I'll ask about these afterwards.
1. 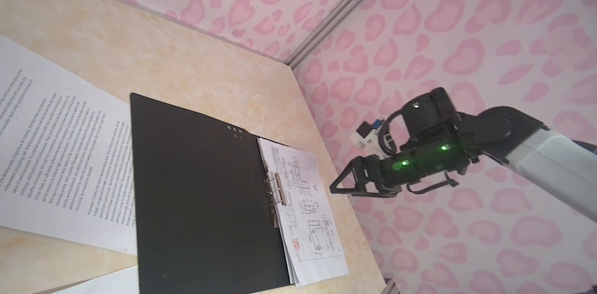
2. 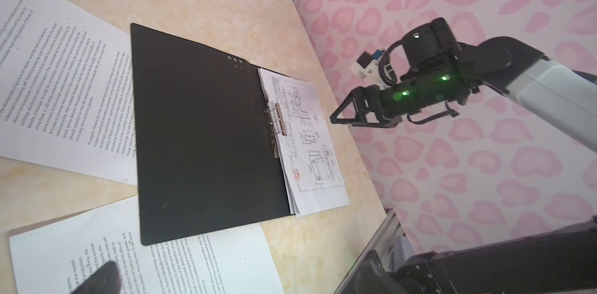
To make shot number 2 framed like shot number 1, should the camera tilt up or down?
up
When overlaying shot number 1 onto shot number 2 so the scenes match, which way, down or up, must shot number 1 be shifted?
up
